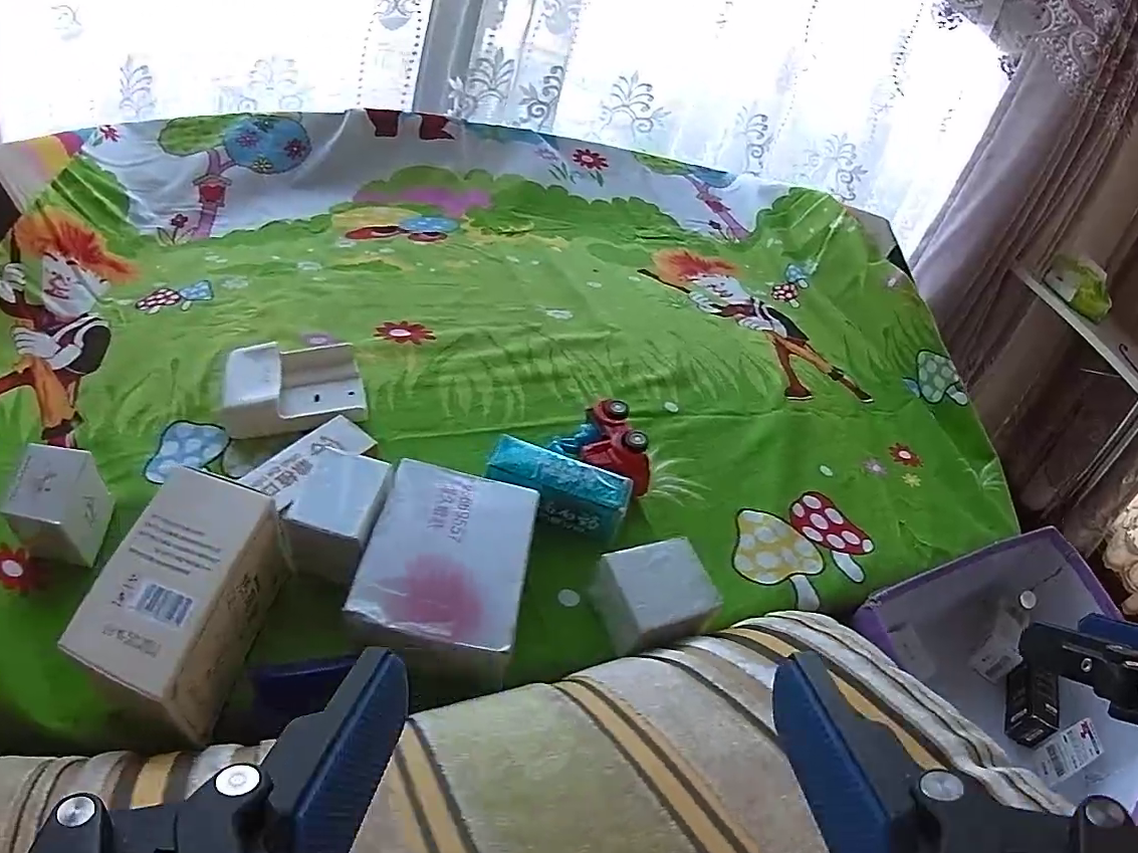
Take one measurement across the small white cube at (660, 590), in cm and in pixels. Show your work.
True size ≈ 5.2 cm
Edge pixels: (598, 611), (707, 575)
Size in pixels = sqrt((707 - 598)^2 + (611 - 575)^2) = 115 px
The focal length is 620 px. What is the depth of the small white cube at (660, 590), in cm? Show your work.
Depth = focal length * true size / size in pixels = 620 * 5.2 / 115 = 28.0 cm
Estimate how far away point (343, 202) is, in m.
0.547
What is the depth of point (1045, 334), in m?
1.252
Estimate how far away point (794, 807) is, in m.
0.159
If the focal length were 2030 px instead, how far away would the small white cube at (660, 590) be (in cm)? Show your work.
Depth = focal length * true size / size in pixels = 2030 * 5.2 / 115 = 91.8 cm
